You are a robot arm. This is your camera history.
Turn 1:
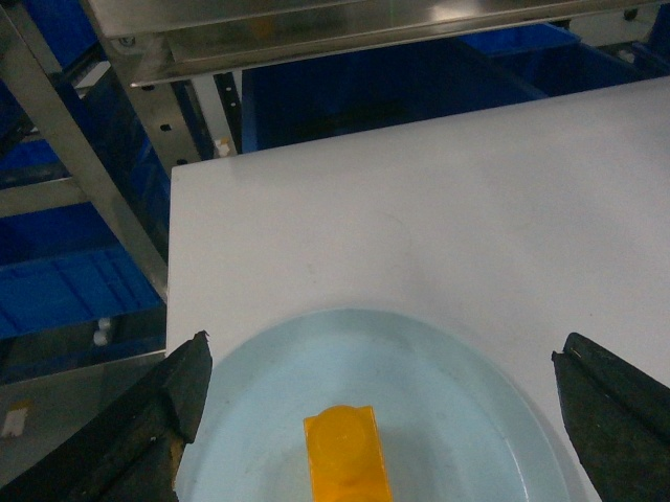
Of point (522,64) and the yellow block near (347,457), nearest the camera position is the yellow block near (347,457).
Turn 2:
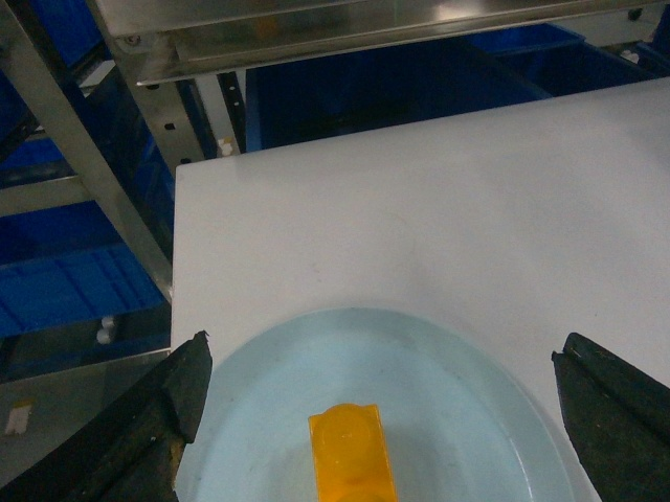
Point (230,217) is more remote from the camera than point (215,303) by 49 mm.
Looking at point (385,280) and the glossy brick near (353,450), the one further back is point (385,280).
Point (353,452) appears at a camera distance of 152 mm.
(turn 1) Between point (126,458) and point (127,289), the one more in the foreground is point (126,458).
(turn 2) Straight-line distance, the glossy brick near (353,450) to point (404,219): 184 mm.
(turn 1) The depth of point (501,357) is 232 mm.
